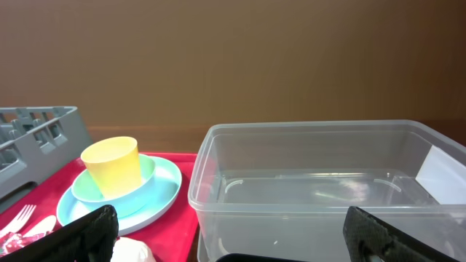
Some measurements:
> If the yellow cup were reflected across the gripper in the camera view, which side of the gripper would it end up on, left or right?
right
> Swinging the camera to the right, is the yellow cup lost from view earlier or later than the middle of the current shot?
earlier
